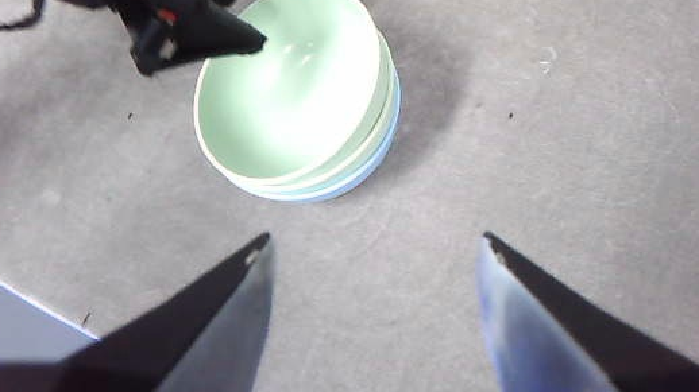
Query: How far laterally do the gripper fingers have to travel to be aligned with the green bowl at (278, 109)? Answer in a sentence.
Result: I need to move sideways to line up with the green bowl at (278, 109), and the move is 7.0 centimetres to the left.
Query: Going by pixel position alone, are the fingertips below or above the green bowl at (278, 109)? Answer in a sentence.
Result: In the 2D image, the fingertips are below the green bowl at (278, 109).
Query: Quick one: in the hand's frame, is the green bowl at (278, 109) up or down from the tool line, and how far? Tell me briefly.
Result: Move 7.1 centimetres down.
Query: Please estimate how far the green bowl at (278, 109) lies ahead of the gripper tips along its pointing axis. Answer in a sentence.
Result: To be level with the green bowl at (278, 109), the gripper must still advance 29.7 centimetres.
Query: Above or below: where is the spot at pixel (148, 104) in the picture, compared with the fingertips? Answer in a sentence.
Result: The spot at pixel (148, 104) appears above the fingertips in the picture.
